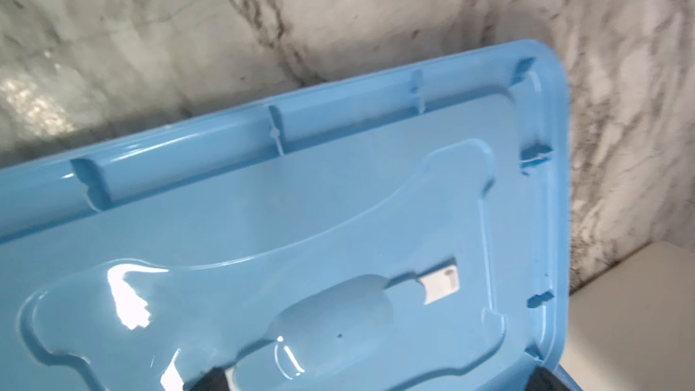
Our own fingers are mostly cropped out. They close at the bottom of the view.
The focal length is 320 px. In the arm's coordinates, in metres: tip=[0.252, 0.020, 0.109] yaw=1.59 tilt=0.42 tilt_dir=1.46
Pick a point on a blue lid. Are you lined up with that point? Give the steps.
Blue lid: pixel (320, 239)
Where the gripper would land: (303, 228)
Offset right in the picture ≈ 0.008 m
Offset up in the picture ≈ -0.008 m
Picture right, in the arm's axes = (cos(yaw), sin(yaw)) = (cos(1.59), sin(1.59)) = (-0.019, 1.000)
Picture up, in the arm's axes = (-sin(yaw), cos(yaw)) = (-1.000, -0.019)
Move = offset right × picture right + offset up × picture up = 0.008 × (-0.019, 1.000) + (-0.008) × (-1.000, -0.019) = (0.008, 0.008) m
Goal = tip + move = (0.252, 0.020) + (0.008, 0.008) = (0.260, 0.028) m
Length of the move = √(0.008² + 0.008²) = 0.011 m
Lined up (within 0.02 m)? 0.011 < 0.02, so yes
